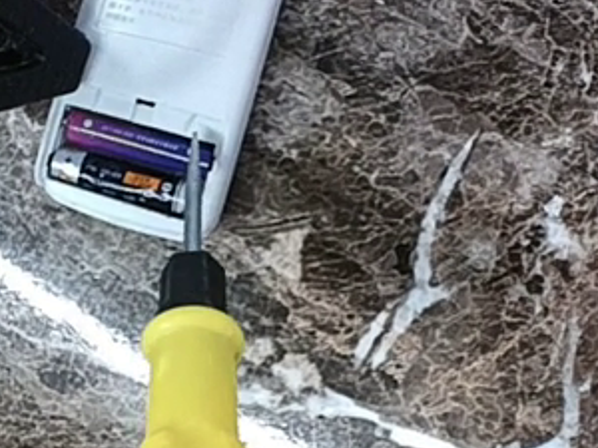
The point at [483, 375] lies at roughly 191 millimeters from the camera.
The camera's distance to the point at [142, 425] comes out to 197 millimeters.
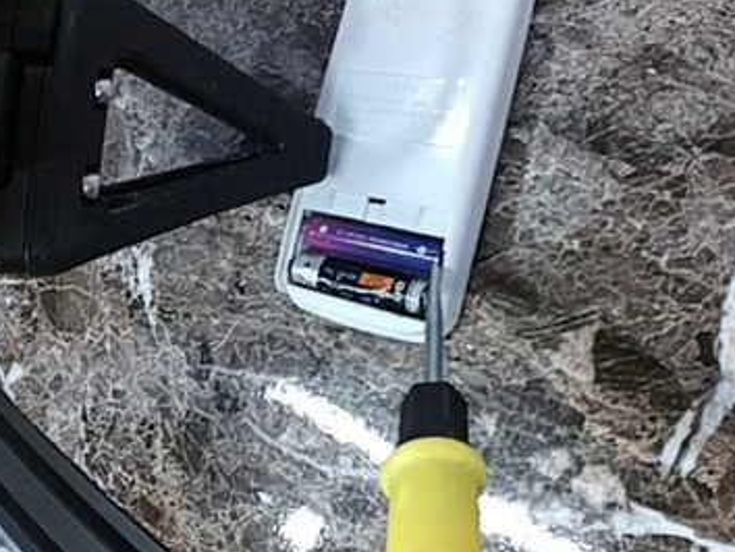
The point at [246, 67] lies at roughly 237 millimeters from the camera.
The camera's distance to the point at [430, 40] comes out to 183 millimeters.
